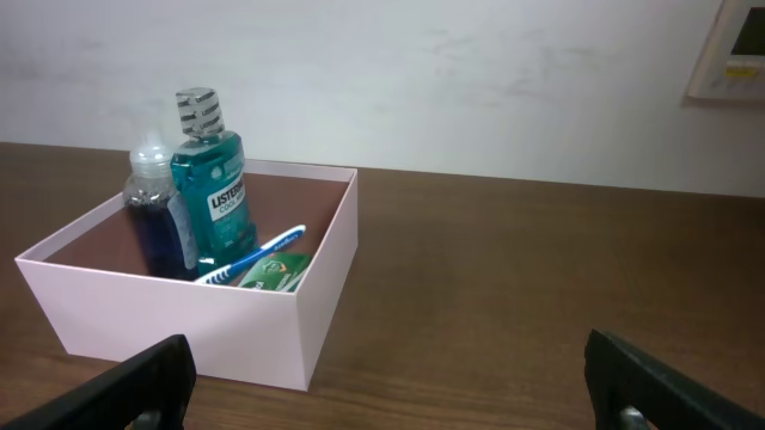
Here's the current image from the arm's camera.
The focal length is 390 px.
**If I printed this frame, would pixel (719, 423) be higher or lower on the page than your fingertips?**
lower

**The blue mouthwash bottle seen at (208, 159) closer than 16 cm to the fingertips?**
no

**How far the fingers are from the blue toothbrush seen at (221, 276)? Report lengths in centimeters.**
29.5 cm

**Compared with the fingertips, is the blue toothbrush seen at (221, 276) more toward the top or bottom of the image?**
top

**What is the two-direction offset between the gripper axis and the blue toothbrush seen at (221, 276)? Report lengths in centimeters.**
14.5 cm left / 12.7 cm down

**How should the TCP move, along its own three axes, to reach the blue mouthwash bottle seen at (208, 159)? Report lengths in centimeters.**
14.4 cm left / 2.2 cm down / 23.9 cm forward

